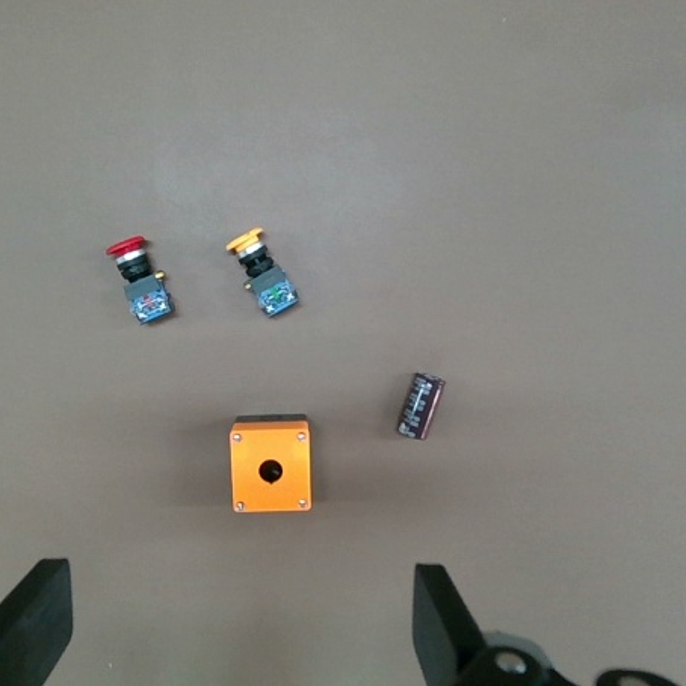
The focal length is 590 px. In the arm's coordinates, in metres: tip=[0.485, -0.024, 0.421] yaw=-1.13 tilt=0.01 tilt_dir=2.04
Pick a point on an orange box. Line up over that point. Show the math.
Orange box: at (269, 466)
Going straight down, the gripper lands at: (276, 375)
Offset right in the image: about -0.007 m
Offset up in the image: about -0.078 m
Image right, in the arm's axes = (cos(yaw), sin(yaw)) = (cos(-1.13), sin(-1.13)) = (0.427, -0.904)
Image up, in the arm's axes = (-sin(yaw), cos(yaw)) = (0.904, 0.427)
Move = offset right * image right + offset up * image up = -0.007 * (0.427, -0.904) + (-0.078) * (0.904, 0.427) = (-0.074, -0.027) m
New position = tip + move = (0.485, -0.024) + (-0.074, -0.027) = (0.411, -0.051) m
Length of the move = sqrt((-0.074)^2 + (-0.027)^2) = 0.079 m
Lined up to begin with (within 0.02 m)? 0.079 >= 0.02, so no
